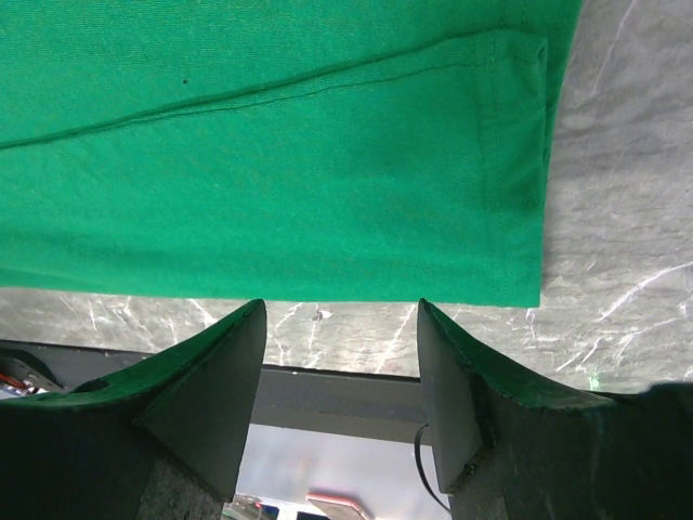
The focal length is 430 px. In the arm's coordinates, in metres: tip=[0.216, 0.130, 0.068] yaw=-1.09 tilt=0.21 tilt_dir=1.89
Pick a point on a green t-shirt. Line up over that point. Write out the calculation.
Green t-shirt: at (279, 148)
Spot straight below the gripper: (370, 207)
Gap right in the image ≈ -0.038 m
Gap up in the image ≈ 0.025 m
Image right, in the arm's axes = (cos(yaw), sin(yaw)) = (cos(-1.09), sin(-1.09)) = (0.462, -0.887)
Image up, in the arm's axes = (-sin(yaw), cos(yaw)) = (0.887, 0.462)
Move = gap right × image right + gap up × image up = -0.038 × (0.462, -0.887) + 0.025 × (0.887, 0.462) = (0.005, 0.045) m
Goal = tip + move = (0.216, 0.130) + (0.005, 0.045) = (0.221, 0.175) m
Distance to move = √(0.005² + 0.045²) = 0.045 m
Lined up already (within 0.02 m)? 0.045 ≥ 0.02, so no
